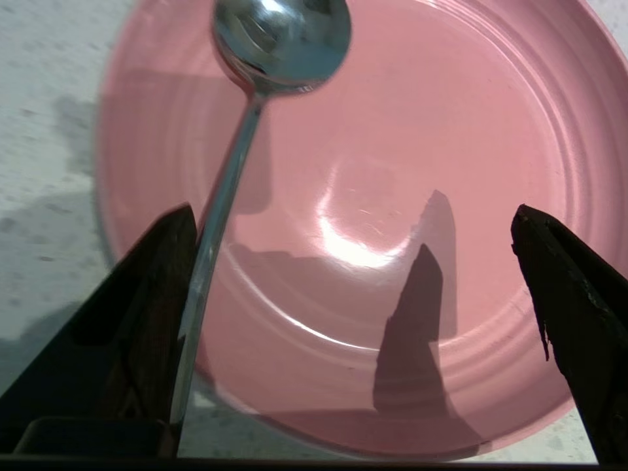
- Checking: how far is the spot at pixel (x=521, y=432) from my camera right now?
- 0.133 metres
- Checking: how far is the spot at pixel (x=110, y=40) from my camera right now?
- 0.156 metres
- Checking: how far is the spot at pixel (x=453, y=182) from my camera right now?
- 0.167 metres
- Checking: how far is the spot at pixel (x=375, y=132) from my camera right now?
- 0.165 metres
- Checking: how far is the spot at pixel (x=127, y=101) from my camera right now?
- 0.134 metres
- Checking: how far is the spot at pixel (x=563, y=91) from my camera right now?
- 0.172 metres
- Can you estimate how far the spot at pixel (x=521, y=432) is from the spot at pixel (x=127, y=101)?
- 0.162 metres
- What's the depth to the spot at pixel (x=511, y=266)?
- 0.163 metres
